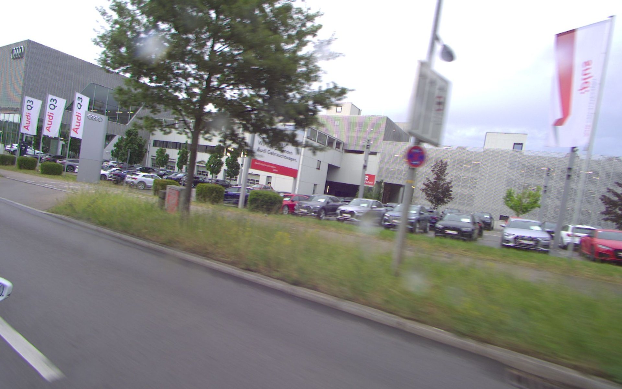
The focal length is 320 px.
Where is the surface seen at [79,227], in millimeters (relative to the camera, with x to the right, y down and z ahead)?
(-6386, 644, 8753)

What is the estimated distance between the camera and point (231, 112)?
26.9ft

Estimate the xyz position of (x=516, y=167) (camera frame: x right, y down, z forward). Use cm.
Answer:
(3203, -538, 5007)

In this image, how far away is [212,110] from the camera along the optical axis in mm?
9835

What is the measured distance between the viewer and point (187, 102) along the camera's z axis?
7.89 meters

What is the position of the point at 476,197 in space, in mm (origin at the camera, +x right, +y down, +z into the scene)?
(27139, -961, 52808)

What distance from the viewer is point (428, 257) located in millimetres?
7382

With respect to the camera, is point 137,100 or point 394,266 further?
point 137,100

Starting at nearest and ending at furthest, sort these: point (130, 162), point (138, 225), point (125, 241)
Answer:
point (125, 241)
point (138, 225)
point (130, 162)

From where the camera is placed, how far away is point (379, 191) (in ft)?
197

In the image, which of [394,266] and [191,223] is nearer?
[394,266]

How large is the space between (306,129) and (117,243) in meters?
5.30

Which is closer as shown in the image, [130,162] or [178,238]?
[178,238]

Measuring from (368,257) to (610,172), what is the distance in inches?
2191

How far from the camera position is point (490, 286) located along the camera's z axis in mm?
5296

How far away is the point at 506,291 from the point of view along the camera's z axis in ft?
16.6

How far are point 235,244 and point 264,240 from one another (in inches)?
26.4

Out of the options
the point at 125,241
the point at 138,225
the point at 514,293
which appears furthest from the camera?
the point at 138,225

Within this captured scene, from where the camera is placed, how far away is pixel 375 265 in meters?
6.46

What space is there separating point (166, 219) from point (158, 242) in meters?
2.07

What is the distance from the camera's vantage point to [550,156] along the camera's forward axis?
4794cm

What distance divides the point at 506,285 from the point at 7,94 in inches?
3302

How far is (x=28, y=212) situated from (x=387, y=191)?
63378mm
